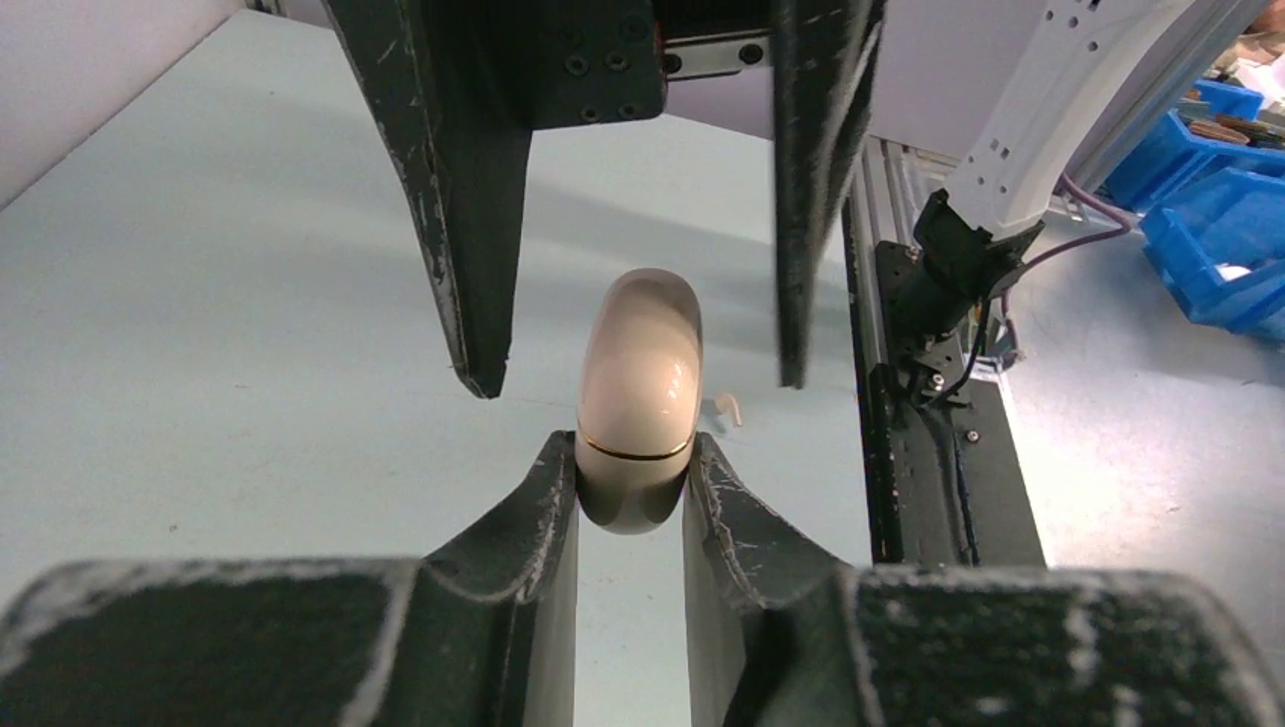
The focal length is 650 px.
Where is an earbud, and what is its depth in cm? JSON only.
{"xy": [640, 379], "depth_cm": 11.2}
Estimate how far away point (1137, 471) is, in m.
0.570
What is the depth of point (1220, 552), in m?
0.534
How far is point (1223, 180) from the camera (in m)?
0.719
